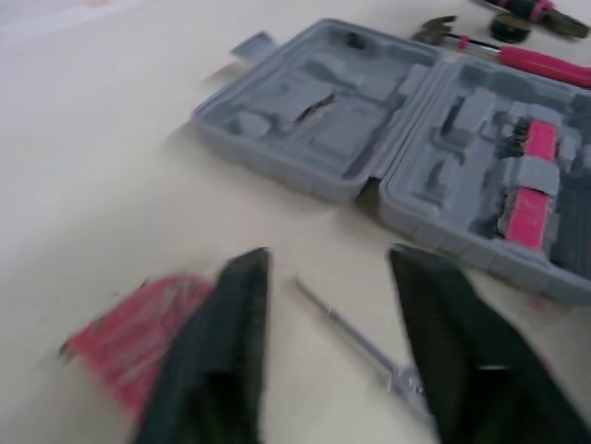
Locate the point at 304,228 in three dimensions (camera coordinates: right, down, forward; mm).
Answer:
(3, 2, 203)

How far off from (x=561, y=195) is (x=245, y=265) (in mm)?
223

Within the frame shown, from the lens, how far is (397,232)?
204 mm

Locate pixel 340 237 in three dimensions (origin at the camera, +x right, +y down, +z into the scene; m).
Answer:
(0.022, 0.007, 0.200)

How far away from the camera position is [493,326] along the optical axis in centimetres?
6.5

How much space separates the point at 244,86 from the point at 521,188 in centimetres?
19.6

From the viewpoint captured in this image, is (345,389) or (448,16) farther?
(448,16)

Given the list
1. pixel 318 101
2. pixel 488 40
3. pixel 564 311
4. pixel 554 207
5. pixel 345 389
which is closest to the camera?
pixel 345 389

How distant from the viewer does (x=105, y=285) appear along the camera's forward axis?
0.564 ft

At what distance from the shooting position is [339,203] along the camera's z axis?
0.217m

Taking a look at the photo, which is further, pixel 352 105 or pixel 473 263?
pixel 352 105

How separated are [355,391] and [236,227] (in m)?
0.102

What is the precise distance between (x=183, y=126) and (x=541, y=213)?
22.7 centimetres

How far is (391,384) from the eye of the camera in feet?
0.499

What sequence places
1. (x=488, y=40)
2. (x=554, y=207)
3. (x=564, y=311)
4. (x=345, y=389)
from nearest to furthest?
(x=345, y=389)
(x=564, y=311)
(x=554, y=207)
(x=488, y=40)

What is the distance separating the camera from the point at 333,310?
17.2 cm

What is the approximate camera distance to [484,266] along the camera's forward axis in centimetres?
18.6

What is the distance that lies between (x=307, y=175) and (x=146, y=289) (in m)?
0.106

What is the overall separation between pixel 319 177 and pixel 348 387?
0.366 feet

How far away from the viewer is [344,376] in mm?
153

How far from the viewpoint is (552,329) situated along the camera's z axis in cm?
17.1

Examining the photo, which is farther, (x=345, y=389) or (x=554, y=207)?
(x=554, y=207)

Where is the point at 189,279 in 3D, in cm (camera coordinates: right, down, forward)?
(-5.0, 2.6, 16.8)
